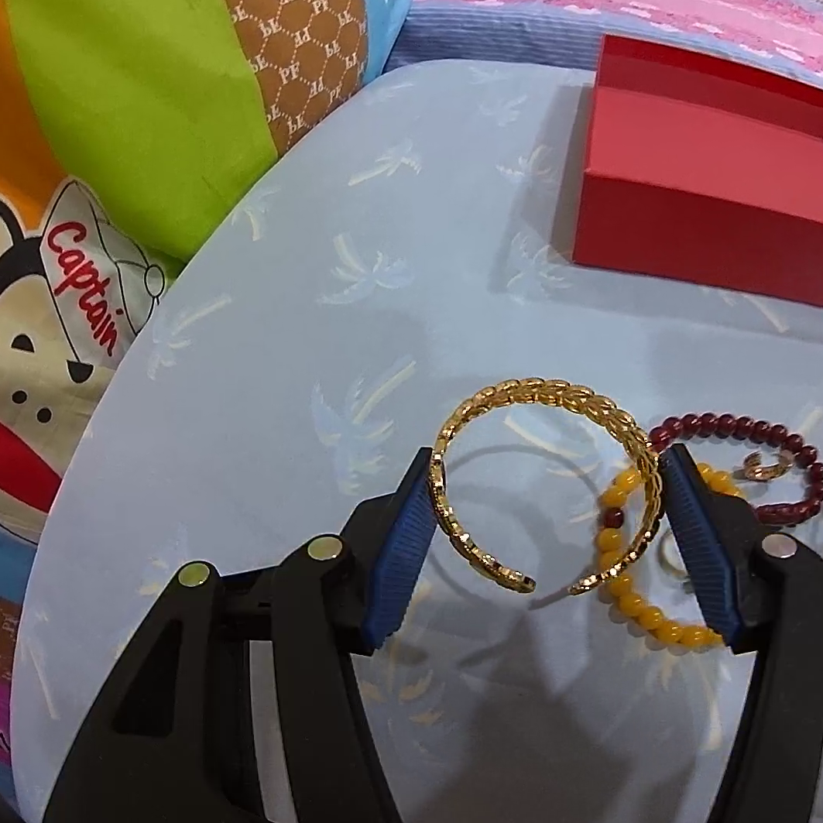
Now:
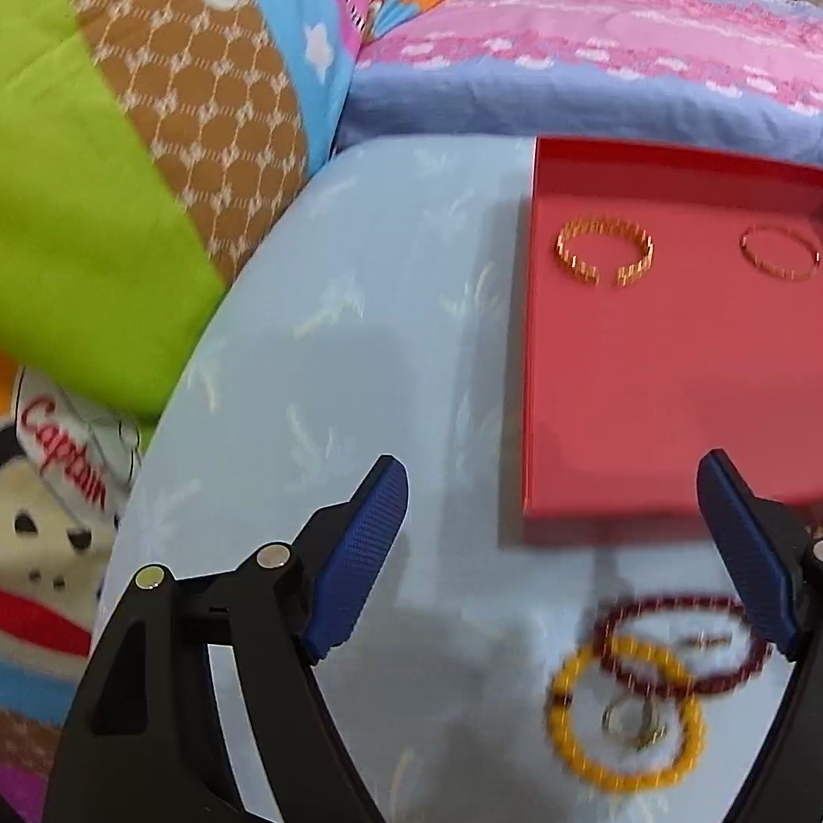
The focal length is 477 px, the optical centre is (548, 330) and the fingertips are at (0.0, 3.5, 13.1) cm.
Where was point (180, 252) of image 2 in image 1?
[242, 106]
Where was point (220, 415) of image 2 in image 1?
[263, 243]
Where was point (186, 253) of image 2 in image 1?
[248, 110]
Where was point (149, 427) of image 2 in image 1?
[177, 268]
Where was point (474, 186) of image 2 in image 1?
[527, 93]
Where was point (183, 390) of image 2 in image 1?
[225, 228]
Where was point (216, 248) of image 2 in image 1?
[275, 116]
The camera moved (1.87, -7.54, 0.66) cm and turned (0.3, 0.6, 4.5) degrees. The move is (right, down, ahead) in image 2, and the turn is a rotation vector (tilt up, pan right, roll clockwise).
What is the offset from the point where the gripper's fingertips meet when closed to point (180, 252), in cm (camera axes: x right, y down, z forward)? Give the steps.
Match in image 1: (242, 106)
Lens distortion: too large to triangulate
Estimated depth ≈ 22.1 cm
Right of the camera ≈ -22.1 cm
Down from the camera ≈ -4.7 cm
From the fingertips = (right, down, depth) - fingertips = (-22.1, -4.7, 22.1) - (0.0, 3.5, 13.1) = (-22.1, -8.2, 9.0) cm
Is that point where the fingertips would close? no
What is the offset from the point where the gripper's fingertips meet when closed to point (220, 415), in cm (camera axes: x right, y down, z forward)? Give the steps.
Match in image 1: (263, 243)
Lens distortion: too large to triangulate
Estimated depth ≈ 20.2 cm
Right of the camera ≈ -17.0 cm
Down from the camera ≈ 4.4 cm
From the fingertips = (right, down, depth) - fingertips = (-17.0, 4.4, 20.2) - (0.0, 3.5, 13.1) = (-17.0, 0.9, 7.1) cm
Is that point where the fingertips would close? no
